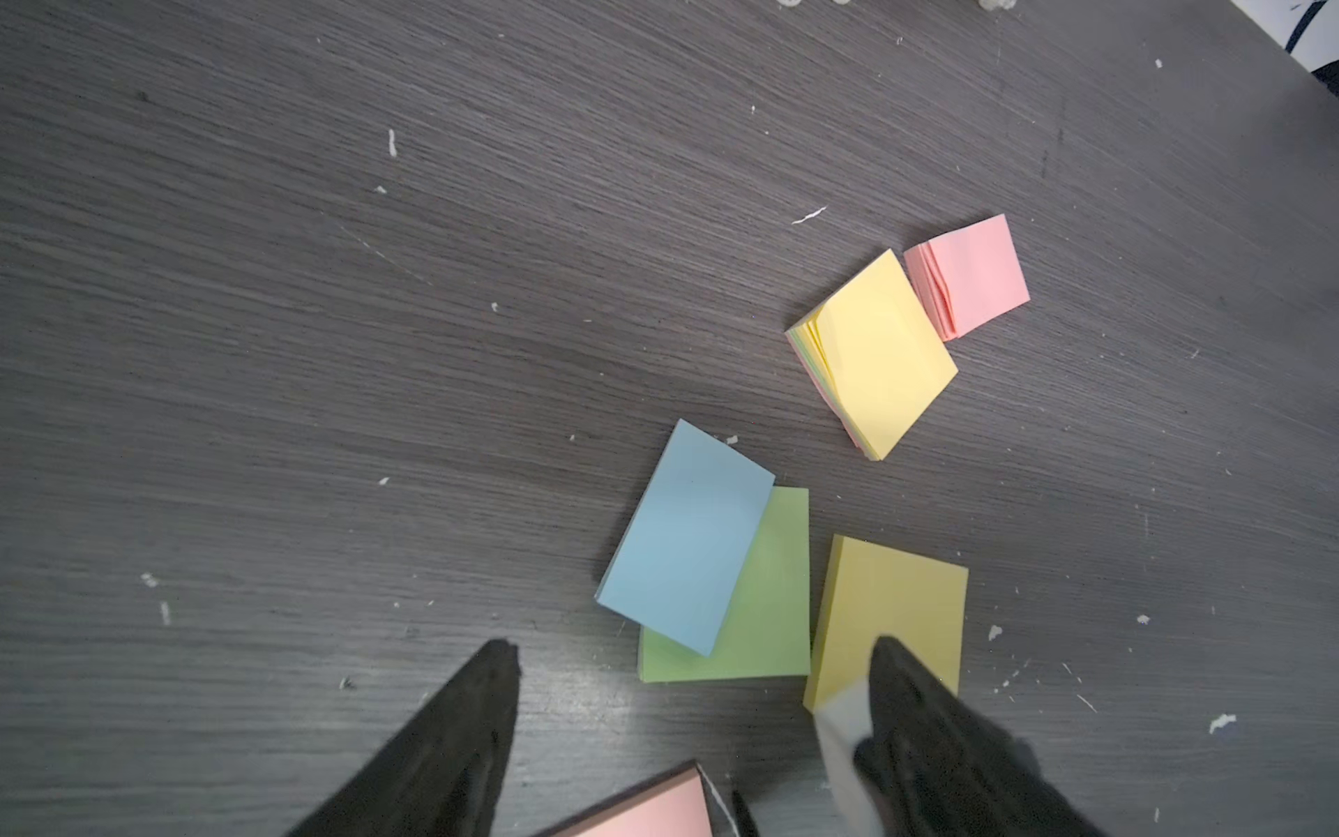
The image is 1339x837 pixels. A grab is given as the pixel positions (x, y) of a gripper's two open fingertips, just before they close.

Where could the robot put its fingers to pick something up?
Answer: [[879, 232], [961, 381]]

